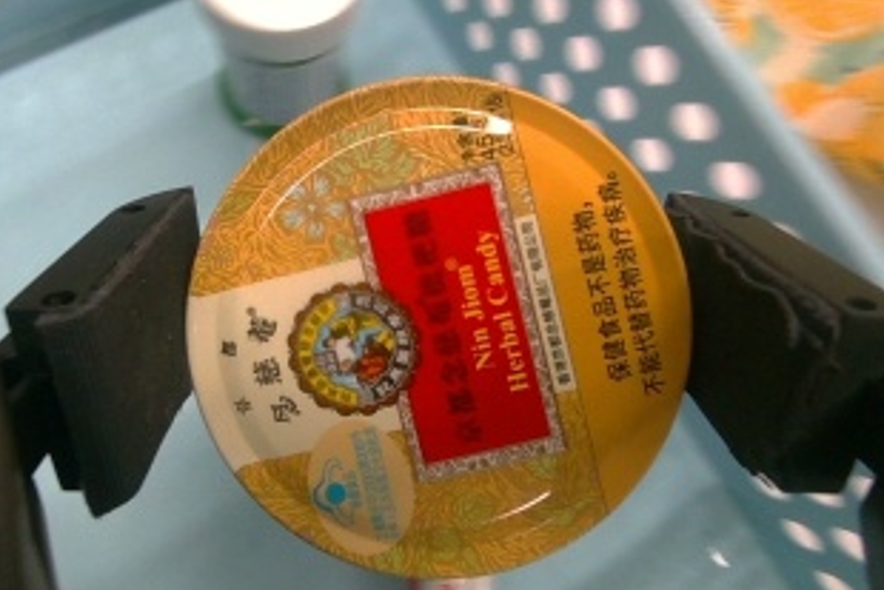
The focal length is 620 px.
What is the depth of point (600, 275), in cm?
7.8
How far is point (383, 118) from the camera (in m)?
0.08
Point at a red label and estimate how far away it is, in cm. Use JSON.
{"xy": [437, 237], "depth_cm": 7.8}
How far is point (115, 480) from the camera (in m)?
0.07
